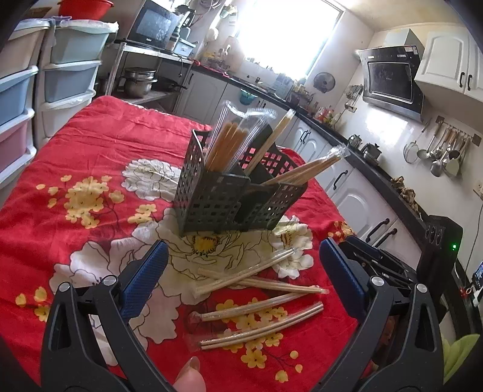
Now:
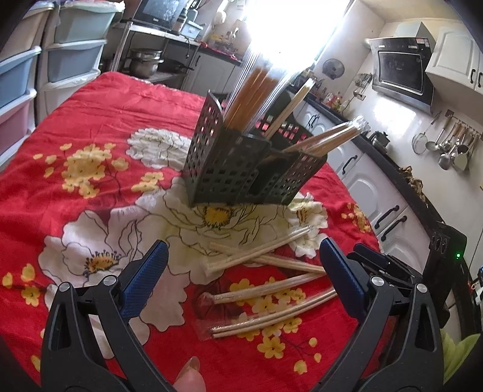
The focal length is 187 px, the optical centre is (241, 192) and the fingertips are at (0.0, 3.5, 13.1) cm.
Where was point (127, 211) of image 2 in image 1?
[125, 242]
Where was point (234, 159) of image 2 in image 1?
[216, 195]
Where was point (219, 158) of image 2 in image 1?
[203, 194]
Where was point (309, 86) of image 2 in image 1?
[290, 116]
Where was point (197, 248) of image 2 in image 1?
[187, 274]
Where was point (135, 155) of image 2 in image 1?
[130, 187]
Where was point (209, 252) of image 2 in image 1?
[197, 277]
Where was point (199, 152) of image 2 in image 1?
[186, 188]
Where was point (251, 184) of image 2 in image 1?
[235, 214]
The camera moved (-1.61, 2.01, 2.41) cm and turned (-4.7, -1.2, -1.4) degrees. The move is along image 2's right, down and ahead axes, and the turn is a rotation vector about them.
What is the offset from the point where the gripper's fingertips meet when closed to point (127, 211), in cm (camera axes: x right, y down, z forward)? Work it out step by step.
Same point in image 1: (125, 242)
Lens distortion: too large to triangulate
Estimated depth ≈ 15.8 cm
Right of the camera ≈ -11.2 cm
Down from the camera ≈ 1.9 cm
From the fingertips = (right, down, depth) − fingertips = (-11.2, 1.9, 15.8) − (0.0, 3.5, 13.1) = (-11.2, -1.6, 2.7) cm
Between the fingers? no
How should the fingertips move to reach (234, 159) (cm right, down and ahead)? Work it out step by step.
Same point in image 1: (216, 195)
Lens distortion: small
Corrected for the turn = (216, 195) rotated by (4.7, 1.2, 1.4) degrees = (220, 179)
Disparity in y = 179 − 159 = 20 px
Pixels from centre = 179 − 192 = -13 px
Depth = (focal length × move down − pixels from centre × move ahead) ÷ disparity = (187 × 2.01 − (-13) × 2.41) ÷ 20 = (375.87 − (-31.33)) ÷ 20 = 407.2 ÷ 20 = 20.4 cm
Right of the camera = (x − centre x) × depth ÷ focal length = (234 − 241) × 20.4 ÷ 187 = -0.8 cm
Down from the camera = (y − centre y) × depth ÷ focal length = (159 − 192) × 20.4 ÷ 187 = -3.6 cm
From the fingertips = (right, down, depth) − fingertips = (-0.8, -3.6, 20.4) − (0.0, 3.5, 13.1) = (-0.8, -7.1, 7.3) cm
Between the fingers? no
